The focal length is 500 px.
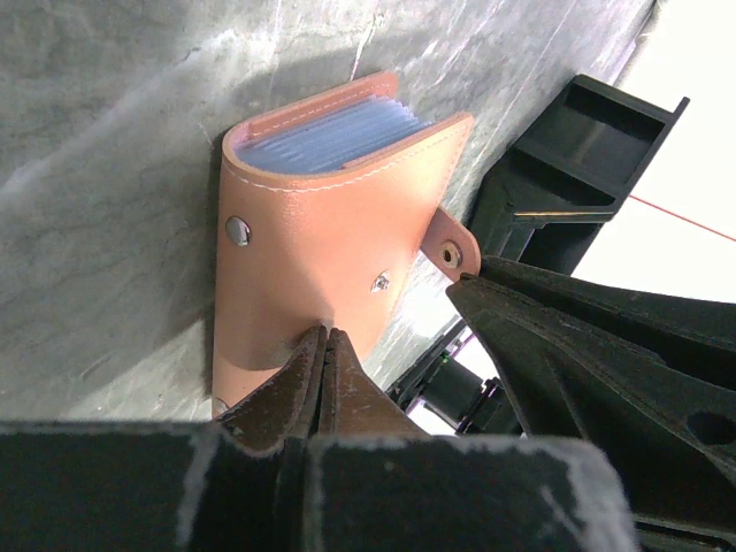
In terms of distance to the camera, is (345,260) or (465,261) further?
(465,261)

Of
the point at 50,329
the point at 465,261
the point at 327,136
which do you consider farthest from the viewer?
the point at 465,261

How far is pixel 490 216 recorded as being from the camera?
1.044 feet

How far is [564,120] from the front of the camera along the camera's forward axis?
35.9cm

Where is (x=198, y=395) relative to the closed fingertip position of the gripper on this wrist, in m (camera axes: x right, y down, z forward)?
(-0.045, 0.021, 0.014)

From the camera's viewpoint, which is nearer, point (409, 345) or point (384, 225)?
point (384, 225)

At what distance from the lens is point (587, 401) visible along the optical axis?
0.478 feet

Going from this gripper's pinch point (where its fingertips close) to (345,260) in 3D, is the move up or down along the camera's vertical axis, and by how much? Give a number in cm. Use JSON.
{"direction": "up", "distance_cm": 2.2}

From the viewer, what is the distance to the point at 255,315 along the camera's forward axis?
0.125 metres

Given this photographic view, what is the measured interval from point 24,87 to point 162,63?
0.91 inches

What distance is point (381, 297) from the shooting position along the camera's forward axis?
16.9 cm

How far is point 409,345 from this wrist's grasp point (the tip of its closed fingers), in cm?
30.5

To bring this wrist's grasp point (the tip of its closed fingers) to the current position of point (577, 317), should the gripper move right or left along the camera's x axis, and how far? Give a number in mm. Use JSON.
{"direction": "right", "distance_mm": 74}

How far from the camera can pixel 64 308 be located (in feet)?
0.311

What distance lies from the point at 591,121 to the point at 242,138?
0.328 metres

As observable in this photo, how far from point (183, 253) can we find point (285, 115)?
4.0 centimetres

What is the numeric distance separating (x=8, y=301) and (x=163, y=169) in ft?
0.119

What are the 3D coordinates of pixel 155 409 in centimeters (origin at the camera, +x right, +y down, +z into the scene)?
(-6.3, 4.0, 14.5)

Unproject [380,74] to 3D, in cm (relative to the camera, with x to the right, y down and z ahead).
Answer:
(0.3, -5.7, 14.1)

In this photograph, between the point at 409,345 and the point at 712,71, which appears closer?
the point at 409,345

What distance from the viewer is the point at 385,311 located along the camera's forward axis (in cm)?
18.3

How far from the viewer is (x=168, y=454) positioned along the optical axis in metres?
0.032

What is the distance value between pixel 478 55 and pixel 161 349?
162mm

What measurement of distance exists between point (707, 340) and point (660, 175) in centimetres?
47.5

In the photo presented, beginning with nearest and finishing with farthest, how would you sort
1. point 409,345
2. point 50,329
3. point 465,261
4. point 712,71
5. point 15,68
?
point 15,68
point 50,329
point 465,261
point 409,345
point 712,71

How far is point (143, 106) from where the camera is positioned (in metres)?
0.085

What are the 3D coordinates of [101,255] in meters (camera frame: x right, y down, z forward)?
(-0.052, -0.004, 0.095)
